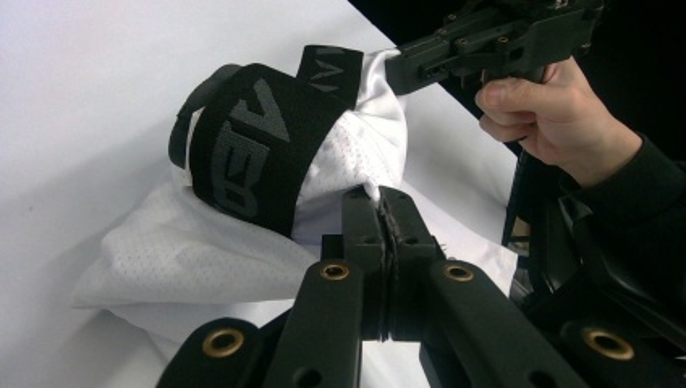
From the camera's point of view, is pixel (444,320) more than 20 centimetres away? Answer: No.
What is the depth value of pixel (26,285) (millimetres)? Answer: 137 millimetres.
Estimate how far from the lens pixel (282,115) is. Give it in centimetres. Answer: 11.1 centimetres.
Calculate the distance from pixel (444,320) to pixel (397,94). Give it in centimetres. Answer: 17.6 centimetres.
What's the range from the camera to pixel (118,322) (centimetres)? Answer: 14.6 centimetres.
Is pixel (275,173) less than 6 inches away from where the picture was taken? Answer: Yes.
